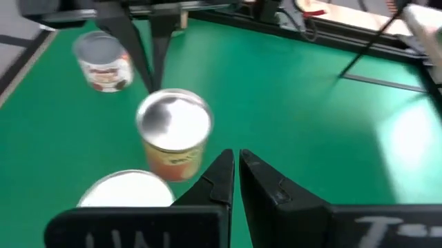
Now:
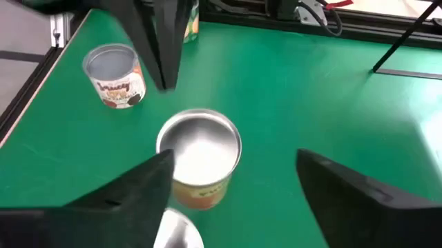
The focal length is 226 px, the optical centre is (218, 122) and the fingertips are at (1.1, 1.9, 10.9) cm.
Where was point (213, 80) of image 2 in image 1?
[197, 72]
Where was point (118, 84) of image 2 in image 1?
[106, 68]
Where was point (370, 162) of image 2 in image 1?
[330, 154]
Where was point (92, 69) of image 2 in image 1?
[83, 52]
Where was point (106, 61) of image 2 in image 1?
[97, 46]
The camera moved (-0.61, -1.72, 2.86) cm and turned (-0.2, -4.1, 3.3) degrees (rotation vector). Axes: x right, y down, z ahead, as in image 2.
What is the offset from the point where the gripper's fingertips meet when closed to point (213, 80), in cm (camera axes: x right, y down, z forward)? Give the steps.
In image 1: (197, 72)
Lens distortion: small
With the camera's turn undone = (197, 72) rotated by (0.2, 4.1, -3.3) degrees = (210, 72)
Parallax in y = 72 − 80 = -8 px, too small to triangulate
Depth by eye ≈ 34.7 cm
Right of the camera = (x − centre x) × depth / focal length = (213 − 218) × 34.7 / 226 = -0.8 cm
Down from the camera = (y − centre y) × depth / focal length = (80 − 122) × 34.7 / 226 = -6.4 cm
From the fingertips = (right, down, depth) − fingertips = (-0.8, -6.4, 34.7) − (1.1, 1.9, 10.9) = (-1.9, -8.3, 23.8) cm
If I closed now, would that point be between the fingertips? no
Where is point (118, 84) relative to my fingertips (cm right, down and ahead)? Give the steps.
In image 1: (106, 68)
Lens distortion: small
With the camera's turn undone = (106, 68) rotated by (0.2, 4.1, -3.3) degrees = (123, 75)
Parallax in y = 75 − 84 = -9 px, too small to triangulate
Depth by eye ≈ 26.6 cm
Right of the camera = (x − centre x) × depth / focal length = (118 − 218) × 26.6 / 226 = -11.8 cm
Down from the camera = (y − centre y) × depth / focal length = (84 − 122) × 26.6 / 226 = -4.5 cm
From the fingertips = (right, down, depth) − fingertips = (-11.8, -4.5, 26.6) − (1.1, 1.9, 10.9) = (-12.9, -6.4, 15.7) cm
If I closed now, would that point be between the fingertips? no
